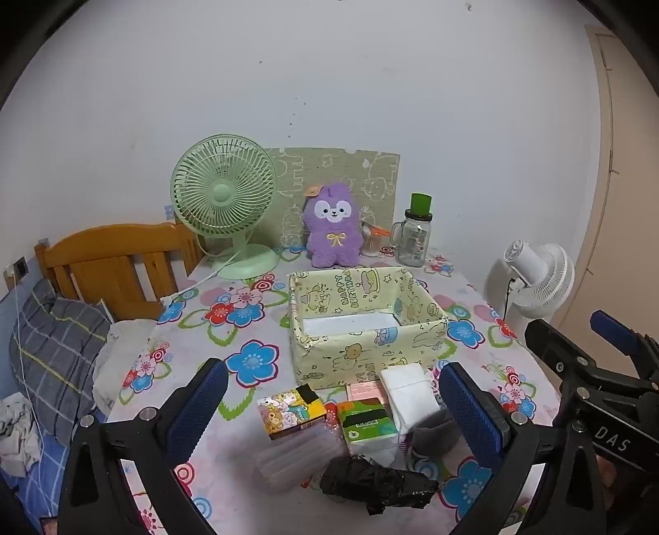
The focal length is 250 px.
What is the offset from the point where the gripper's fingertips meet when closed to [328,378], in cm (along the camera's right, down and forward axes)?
(-0.4, 7.8, 17.1)

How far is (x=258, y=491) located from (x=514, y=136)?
108.7 centimetres

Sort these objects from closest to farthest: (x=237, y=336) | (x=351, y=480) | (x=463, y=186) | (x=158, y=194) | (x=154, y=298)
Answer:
1. (x=351, y=480)
2. (x=237, y=336)
3. (x=158, y=194)
4. (x=463, y=186)
5. (x=154, y=298)

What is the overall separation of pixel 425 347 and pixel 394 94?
641 millimetres

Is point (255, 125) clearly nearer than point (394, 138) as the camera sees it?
Yes

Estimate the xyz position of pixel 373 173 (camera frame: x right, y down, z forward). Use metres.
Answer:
(0.115, -0.317, 0.644)

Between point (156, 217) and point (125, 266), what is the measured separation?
227 millimetres

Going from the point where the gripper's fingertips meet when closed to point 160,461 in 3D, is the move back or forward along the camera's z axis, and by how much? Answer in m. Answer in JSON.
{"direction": "back", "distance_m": 0.087}

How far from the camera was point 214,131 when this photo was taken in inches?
20.86

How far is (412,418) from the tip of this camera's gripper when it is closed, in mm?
187

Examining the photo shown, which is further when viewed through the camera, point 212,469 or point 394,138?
point 394,138

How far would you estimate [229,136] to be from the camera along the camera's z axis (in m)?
0.38

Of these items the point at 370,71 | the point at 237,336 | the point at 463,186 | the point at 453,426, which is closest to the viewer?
the point at 453,426

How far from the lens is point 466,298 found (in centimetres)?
52.5

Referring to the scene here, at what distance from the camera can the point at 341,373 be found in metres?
0.30

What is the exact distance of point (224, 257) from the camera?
606mm

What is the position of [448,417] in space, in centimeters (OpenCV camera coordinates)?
(12.3, 13.8, 22.3)

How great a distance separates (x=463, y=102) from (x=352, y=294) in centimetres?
68.0

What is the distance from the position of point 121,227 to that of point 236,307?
543 mm

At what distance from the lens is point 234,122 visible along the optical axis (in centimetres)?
52.6

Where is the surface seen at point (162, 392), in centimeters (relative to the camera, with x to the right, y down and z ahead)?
(-24.5, 15.2, 28.3)

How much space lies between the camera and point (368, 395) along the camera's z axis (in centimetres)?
30.6

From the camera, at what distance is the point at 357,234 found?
61.8cm

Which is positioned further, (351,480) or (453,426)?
(453,426)

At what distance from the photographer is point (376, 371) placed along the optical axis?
316 mm

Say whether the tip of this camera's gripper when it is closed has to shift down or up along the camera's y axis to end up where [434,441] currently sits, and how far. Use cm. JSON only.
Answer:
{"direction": "down", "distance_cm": 12.3}

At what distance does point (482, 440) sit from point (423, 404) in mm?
227
